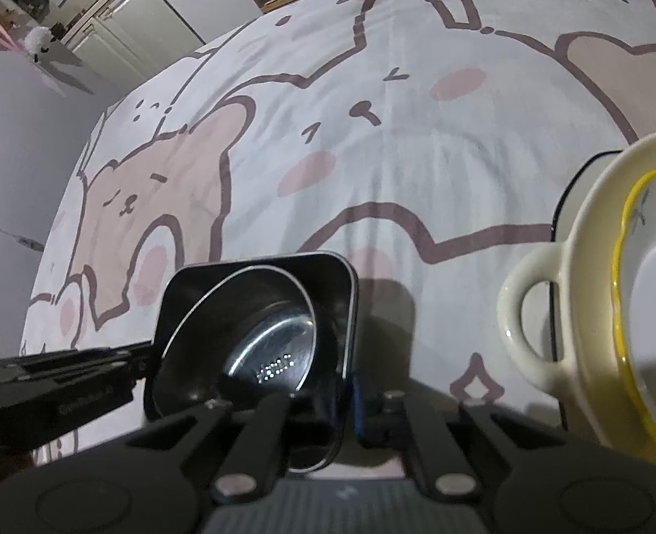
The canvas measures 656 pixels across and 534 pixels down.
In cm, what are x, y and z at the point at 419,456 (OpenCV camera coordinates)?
(1.8, 3.6, 6.3)

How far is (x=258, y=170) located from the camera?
1.014ft

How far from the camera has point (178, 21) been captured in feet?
5.81

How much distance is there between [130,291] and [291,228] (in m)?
0.19

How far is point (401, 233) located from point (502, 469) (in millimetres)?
182

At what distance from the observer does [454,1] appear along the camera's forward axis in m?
0.30

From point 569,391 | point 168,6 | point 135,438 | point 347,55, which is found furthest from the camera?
point 168,6

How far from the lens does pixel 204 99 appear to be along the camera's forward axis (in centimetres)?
41.6

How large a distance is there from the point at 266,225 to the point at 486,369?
0.610 ft

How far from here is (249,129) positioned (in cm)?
34.2

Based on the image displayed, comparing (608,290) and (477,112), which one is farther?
(477,112)

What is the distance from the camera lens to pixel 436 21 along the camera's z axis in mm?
300

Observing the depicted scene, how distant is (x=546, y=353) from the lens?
165mm

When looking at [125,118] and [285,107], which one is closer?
[285,107]

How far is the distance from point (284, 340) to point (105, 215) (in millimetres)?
365

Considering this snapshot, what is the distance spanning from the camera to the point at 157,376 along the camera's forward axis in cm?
18.4

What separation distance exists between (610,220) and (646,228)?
2.9 cm

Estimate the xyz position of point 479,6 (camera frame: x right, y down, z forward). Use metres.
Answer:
(0.149, -0.271, 0.287)

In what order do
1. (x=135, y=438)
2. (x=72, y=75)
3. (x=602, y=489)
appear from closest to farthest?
(x=602, y=489) → (x=135, y=438) → (x=72, y=75)

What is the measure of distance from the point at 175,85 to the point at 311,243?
0.42 m

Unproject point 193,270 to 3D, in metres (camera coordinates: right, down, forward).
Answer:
(-0.080, 0.001, 0.211)

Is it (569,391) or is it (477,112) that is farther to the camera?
(477,112)

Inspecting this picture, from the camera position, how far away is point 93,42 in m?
1.78
